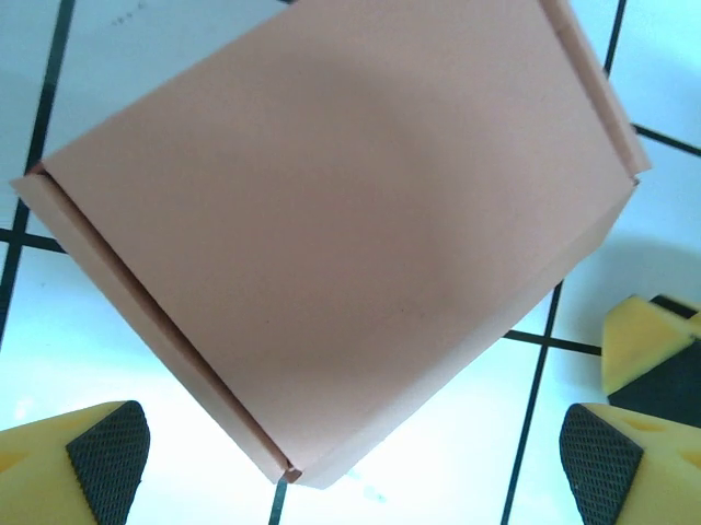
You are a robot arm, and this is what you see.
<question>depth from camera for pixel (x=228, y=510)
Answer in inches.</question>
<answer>about 6.1 in</answer>
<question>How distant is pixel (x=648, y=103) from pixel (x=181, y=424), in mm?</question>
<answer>about 234 mm</answer>
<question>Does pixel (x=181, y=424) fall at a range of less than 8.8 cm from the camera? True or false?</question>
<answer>false</answer>
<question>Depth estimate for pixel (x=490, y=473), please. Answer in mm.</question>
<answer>about 182 mm</answer>
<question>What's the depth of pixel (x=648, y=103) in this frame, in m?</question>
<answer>about 0.190 m</answer>
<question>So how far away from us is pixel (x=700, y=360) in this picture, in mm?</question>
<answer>about 135 mm</answer>
